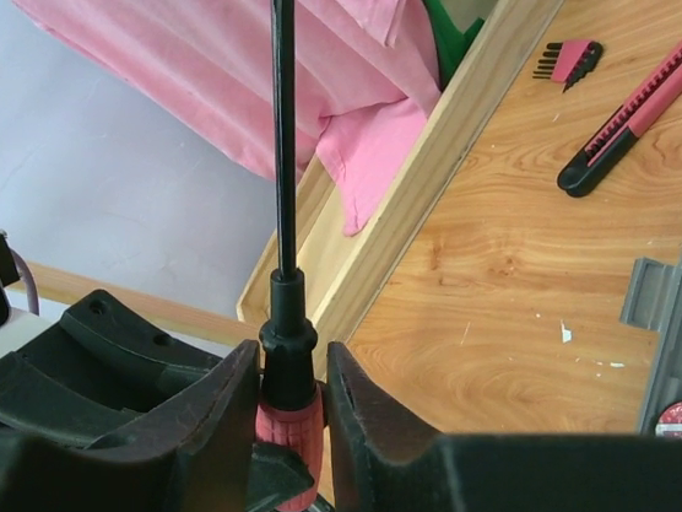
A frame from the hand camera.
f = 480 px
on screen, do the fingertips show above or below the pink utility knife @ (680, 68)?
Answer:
Below.
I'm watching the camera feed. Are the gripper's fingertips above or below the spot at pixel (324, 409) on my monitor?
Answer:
Above.
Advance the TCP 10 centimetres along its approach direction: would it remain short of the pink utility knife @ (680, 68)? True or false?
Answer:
True.
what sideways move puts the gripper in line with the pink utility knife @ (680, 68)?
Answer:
Right 25.1 centimetres.
